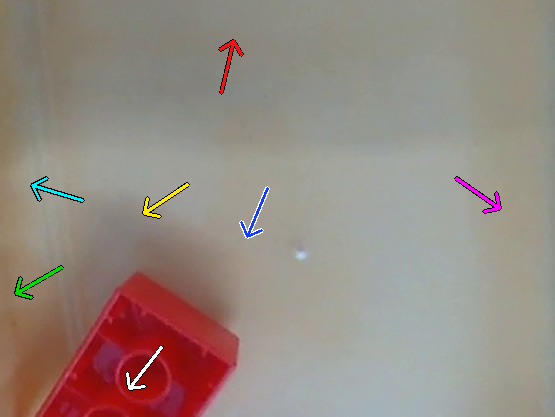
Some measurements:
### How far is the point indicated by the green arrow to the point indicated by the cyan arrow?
Approx. 2.6 cm

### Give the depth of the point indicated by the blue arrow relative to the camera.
Approx. 15.0 cm

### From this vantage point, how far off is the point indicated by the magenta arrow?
Approx. 15.3 cm

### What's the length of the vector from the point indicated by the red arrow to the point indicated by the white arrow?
Approx. 8.4 cm

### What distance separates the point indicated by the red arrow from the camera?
Approx. 14.5 cm

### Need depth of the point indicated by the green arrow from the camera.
Approx. 13.3 cm

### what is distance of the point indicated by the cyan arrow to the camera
Approx. 13.8 cm

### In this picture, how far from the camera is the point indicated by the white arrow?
Approx. 12.9 cm

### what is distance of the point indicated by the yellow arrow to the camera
Approx. 14.7 cm

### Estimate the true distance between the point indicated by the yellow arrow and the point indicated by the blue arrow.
Approx. 2.6 cm

